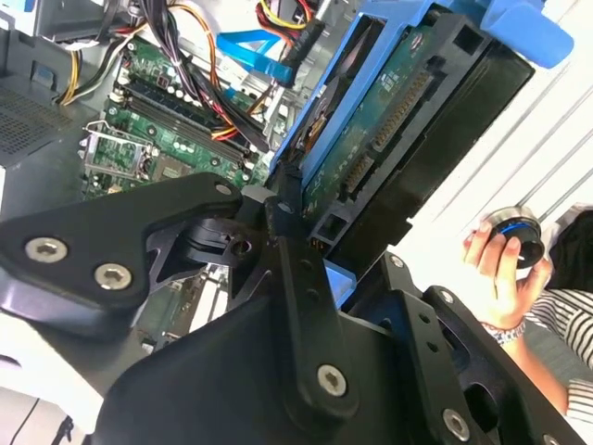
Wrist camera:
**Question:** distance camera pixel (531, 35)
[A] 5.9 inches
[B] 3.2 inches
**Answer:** B

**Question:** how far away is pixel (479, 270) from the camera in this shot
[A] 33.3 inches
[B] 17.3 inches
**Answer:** B

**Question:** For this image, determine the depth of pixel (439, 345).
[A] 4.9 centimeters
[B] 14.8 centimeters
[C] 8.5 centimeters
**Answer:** C

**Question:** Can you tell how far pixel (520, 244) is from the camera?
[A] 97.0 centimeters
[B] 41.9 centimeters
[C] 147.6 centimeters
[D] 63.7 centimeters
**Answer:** B

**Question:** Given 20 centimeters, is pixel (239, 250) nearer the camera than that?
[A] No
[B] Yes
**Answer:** B

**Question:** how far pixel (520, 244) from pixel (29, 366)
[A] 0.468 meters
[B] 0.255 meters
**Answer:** A

